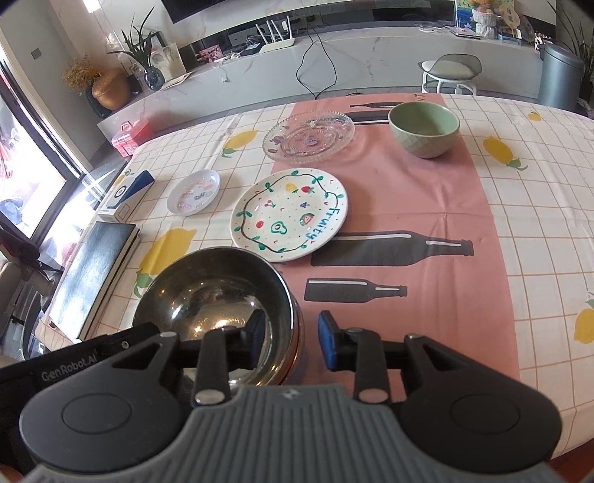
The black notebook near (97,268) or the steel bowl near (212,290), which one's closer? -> steel bowl
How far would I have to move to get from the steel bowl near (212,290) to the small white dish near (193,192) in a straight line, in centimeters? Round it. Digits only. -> 27
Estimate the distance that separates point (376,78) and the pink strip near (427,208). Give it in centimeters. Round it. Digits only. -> 129
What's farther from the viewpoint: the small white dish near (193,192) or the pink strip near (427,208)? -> small white dish
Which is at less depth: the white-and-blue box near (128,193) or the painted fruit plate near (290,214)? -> painted fruit plate
